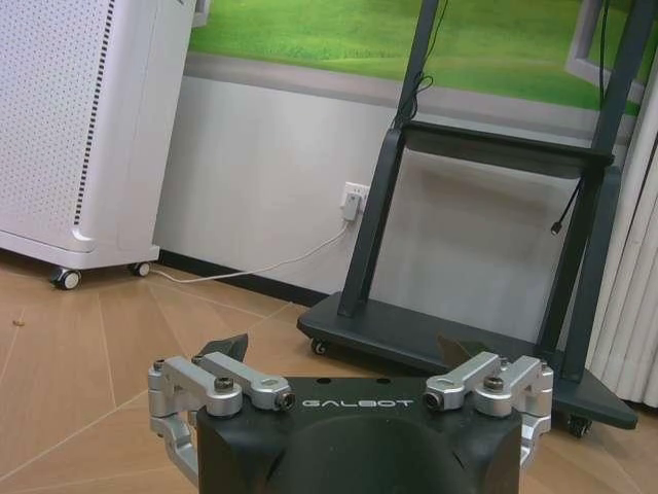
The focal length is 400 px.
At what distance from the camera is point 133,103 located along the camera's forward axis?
103.2 cm

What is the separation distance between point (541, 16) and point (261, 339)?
3.954ft

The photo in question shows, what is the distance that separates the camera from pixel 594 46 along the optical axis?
3.726 ft

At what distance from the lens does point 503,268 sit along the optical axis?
1.227 m

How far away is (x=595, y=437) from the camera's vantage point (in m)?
0.828

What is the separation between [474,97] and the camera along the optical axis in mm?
1215

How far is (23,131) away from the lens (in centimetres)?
99.5

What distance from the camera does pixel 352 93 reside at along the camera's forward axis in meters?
1.299

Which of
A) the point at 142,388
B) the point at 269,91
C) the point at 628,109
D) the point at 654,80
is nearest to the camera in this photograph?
the point at 142,388

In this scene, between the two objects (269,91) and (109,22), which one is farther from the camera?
(269,91)

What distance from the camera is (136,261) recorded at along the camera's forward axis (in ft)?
3.946

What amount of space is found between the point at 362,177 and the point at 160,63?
2.195 ft

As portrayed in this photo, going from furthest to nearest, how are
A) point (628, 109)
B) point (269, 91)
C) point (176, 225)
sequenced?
point (176, 225) → point (269, 91) → point (628, 109)

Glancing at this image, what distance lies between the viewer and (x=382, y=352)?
861mm

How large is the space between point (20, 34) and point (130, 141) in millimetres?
345

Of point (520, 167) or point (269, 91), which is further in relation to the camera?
point (269, 91)

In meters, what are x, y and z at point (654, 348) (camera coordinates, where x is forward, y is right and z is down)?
(1.010, 0.839, 0.249)

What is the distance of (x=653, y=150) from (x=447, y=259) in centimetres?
58.7

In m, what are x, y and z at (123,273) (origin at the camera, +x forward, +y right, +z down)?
(1.263, -0.628, 0.073)

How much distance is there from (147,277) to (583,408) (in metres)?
1.202

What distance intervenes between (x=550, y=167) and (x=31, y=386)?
1.170 m

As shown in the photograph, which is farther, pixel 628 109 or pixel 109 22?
pixel 628 109

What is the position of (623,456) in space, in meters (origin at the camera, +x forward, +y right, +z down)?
(0.776, 0.583, 0.401)
